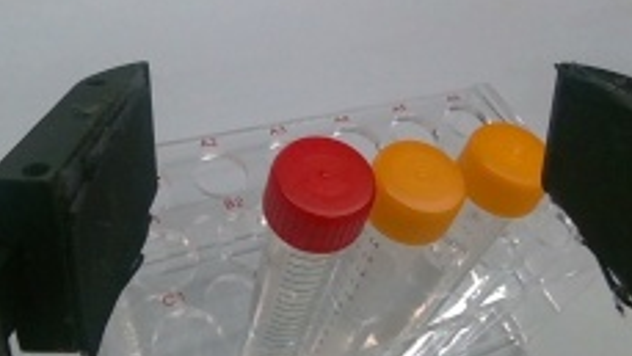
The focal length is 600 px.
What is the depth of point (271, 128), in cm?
20.0
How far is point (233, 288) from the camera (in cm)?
15.6
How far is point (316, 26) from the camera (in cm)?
36.3
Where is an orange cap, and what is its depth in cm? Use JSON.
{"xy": [418, 175], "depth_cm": 12.6}
